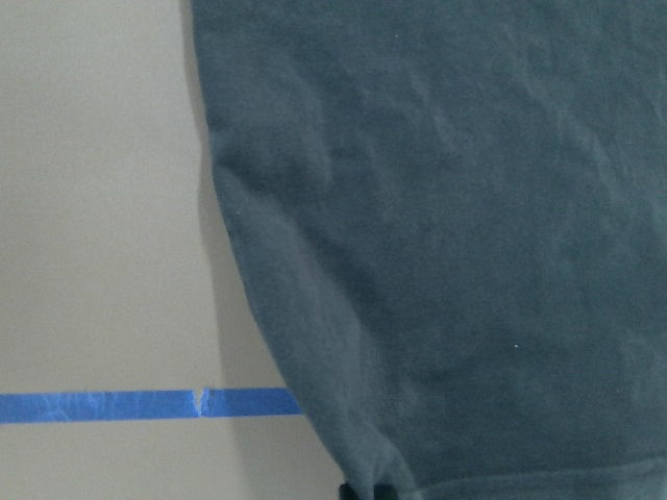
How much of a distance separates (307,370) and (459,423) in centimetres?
7.0

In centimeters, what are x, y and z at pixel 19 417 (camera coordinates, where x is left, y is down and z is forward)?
(10.9, 5.7, 16.8)

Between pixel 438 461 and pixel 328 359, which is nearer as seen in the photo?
pixel 328 359

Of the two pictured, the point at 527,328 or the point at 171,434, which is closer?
the point at 171,434

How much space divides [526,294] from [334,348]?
0.088m

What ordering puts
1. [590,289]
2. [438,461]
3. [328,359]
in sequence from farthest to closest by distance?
1. [590,289]
2. [438,461]
3. [328,359]

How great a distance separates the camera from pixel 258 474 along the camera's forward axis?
0.588 ft

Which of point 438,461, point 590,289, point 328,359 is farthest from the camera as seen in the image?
point 590,289

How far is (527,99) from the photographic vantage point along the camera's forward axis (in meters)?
0.209

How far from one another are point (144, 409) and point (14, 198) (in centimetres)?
8.9

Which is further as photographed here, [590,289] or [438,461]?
[590,289]

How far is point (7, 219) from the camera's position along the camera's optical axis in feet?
0.563

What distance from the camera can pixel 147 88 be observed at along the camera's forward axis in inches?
7.17

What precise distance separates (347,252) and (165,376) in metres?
0.081

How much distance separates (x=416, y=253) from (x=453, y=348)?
0.041m

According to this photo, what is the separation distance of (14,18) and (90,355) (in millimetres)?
126

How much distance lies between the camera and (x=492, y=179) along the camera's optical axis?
203 millimetres

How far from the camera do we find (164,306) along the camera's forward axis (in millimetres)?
178

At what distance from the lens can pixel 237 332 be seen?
0.182 metres

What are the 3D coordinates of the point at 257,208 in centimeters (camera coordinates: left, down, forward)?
(2.8, -1.6, 17.7)

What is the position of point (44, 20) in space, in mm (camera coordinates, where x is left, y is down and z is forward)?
(107, -86, 177)

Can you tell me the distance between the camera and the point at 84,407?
171 millimetres

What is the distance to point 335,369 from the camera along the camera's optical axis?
165mm
